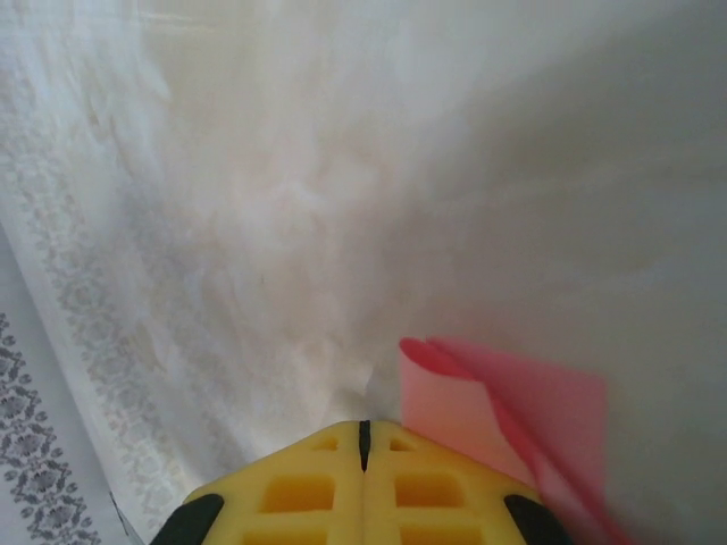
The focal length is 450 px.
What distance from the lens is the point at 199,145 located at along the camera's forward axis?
0.114m

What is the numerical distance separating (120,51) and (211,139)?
5.4 centimetres

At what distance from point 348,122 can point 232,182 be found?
4.5 centimetres

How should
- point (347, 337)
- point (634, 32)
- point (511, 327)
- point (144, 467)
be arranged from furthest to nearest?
point (144, 467) → point (347, 337) → point (511, 327) → point (634, 32)

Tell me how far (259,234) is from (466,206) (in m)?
0.059

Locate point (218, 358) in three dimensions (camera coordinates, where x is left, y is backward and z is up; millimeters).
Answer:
(49, -152, -27)

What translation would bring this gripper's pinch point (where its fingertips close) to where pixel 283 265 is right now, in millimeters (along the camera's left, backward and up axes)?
(19, -9, 38)

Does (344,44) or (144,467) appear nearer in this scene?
(344,44)

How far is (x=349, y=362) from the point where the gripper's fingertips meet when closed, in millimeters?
18

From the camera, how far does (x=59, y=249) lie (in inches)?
12.65

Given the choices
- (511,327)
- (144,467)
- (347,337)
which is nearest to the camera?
(511,327)

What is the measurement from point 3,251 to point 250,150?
2.343ft

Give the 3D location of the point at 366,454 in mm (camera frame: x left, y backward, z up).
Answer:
(0, -76, -30)

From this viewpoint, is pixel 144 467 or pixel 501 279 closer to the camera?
pixel 501 279

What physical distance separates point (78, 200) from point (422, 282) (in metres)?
0.226

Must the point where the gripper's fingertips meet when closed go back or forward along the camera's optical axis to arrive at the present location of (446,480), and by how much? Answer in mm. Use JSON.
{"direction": "back", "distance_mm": 23}

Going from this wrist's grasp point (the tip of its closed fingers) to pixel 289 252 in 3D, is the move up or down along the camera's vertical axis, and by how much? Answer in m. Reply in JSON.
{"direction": "up", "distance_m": 0.041}

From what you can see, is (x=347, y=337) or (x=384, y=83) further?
(x=347, y=337)

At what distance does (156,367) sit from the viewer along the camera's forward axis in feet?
0.724

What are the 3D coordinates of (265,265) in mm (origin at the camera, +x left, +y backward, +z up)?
(24, -108, 3)

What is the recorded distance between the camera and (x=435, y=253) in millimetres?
69

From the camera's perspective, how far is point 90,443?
673mm

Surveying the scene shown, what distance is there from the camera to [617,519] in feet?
0.198

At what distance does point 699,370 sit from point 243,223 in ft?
0.306

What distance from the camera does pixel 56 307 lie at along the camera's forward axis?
0.441 metres

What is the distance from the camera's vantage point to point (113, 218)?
19.3 cm

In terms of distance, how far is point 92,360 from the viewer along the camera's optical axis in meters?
0.372
